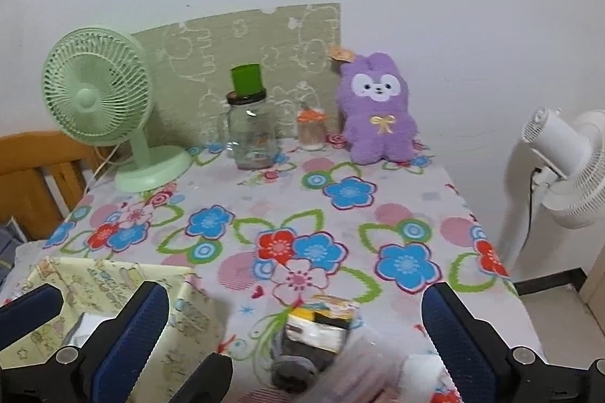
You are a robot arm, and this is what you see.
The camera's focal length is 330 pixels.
* **the white floor fan at x=577, y=170–the purple plush rabbit at x=375, y=108 distance:** 0.473 meters
* **range to the white floor fan:** 0.512 meters
* **width (the purple plush rabbit):** 0.134 meters
* **the purple plush rabbit z distance from camera:** 0.557 meters
